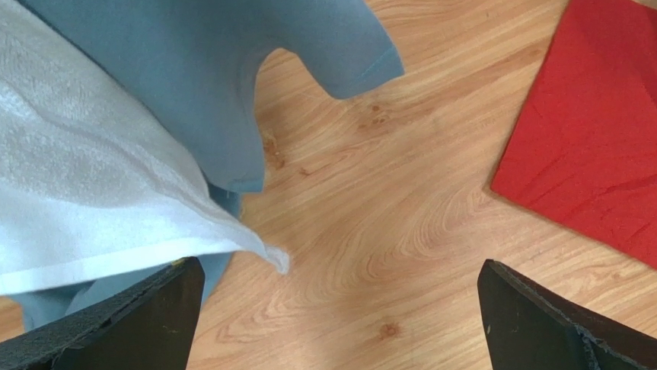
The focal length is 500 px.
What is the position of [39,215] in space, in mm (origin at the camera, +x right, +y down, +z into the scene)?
(-195, 21, 337)

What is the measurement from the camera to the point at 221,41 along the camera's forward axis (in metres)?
0.237

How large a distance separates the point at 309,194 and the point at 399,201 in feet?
0.237

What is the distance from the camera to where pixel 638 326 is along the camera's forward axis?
377 millimetres

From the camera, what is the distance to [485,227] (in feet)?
1.282

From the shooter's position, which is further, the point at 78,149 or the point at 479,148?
the point at 479,148

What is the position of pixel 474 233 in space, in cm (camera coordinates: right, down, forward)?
(11.7, 3.9, 39.0)

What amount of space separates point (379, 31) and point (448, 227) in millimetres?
205

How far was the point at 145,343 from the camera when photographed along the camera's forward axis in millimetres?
105

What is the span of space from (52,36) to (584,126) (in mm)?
384

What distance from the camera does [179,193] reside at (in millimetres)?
195

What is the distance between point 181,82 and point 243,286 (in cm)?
23.2

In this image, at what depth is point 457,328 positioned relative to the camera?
0.380 meters

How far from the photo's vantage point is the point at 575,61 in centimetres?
40.6

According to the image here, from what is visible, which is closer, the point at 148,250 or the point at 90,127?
the point at 90,127

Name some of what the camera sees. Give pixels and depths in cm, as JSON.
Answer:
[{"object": "blue-grey garment", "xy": [180, 33], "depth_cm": 18.7}]

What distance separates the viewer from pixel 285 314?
385 mm
